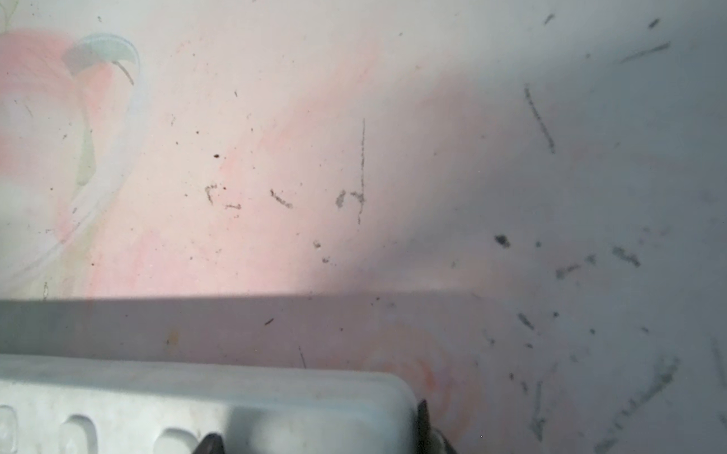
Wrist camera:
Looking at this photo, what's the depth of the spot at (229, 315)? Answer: Approximately 13.3 cm.
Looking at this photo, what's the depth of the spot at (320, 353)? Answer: Approximately 12.1 cm.
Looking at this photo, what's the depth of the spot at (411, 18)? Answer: Approximately 11.9 cm.
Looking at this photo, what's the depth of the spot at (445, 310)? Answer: Approximately 11.1 cm.
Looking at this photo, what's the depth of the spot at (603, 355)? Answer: Approximately 9.9 cm.
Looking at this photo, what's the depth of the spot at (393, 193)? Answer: Approximately 11.7 cm.
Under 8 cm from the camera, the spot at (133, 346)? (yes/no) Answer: no
